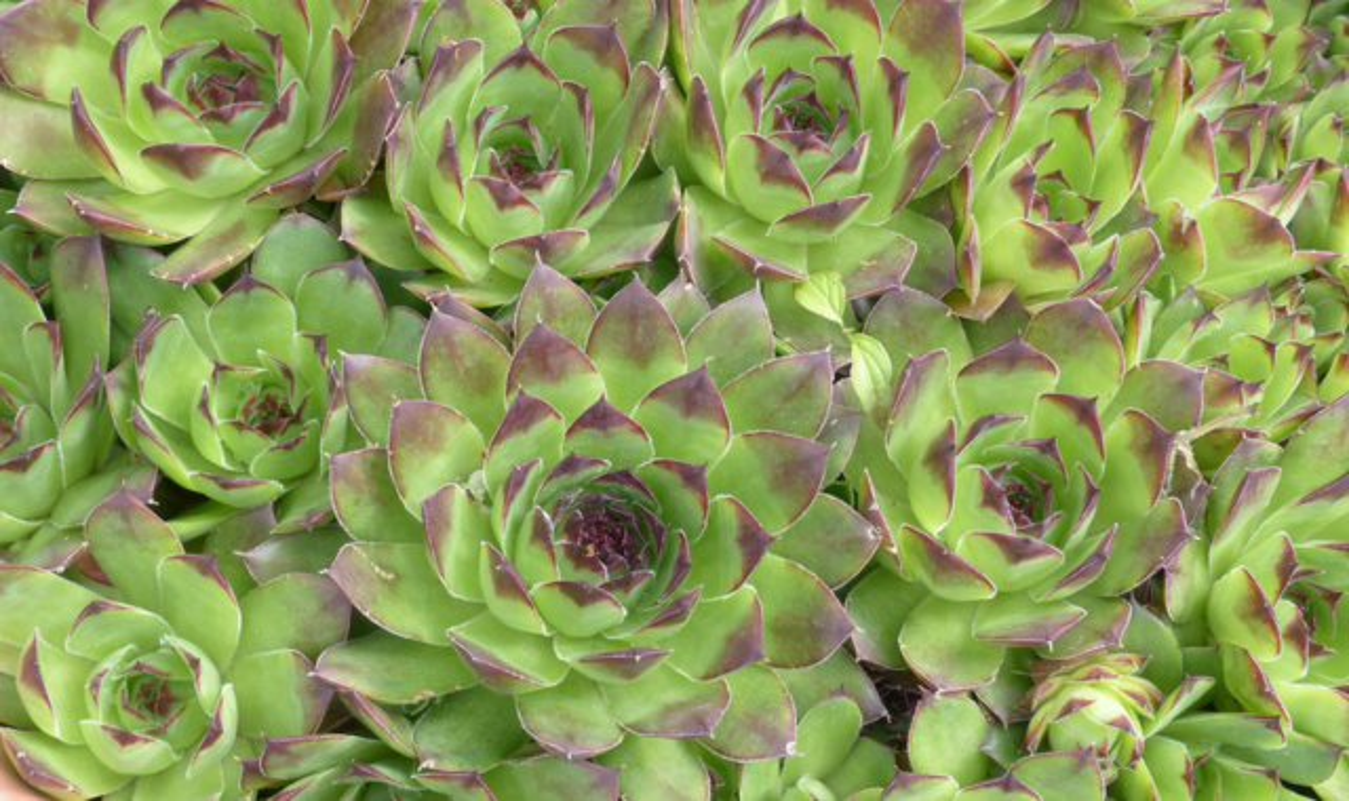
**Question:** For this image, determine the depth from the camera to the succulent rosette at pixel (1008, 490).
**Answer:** Roughly 33.7 cm from the viewpoint.

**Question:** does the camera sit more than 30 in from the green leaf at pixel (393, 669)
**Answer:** no

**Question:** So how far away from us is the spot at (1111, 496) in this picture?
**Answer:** 32.8 cm.

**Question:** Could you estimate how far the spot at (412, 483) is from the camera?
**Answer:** Looks like 30.7 cm.

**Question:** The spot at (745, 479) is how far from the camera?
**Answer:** Depth: 31.3 cm.

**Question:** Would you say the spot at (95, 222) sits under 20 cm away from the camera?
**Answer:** no

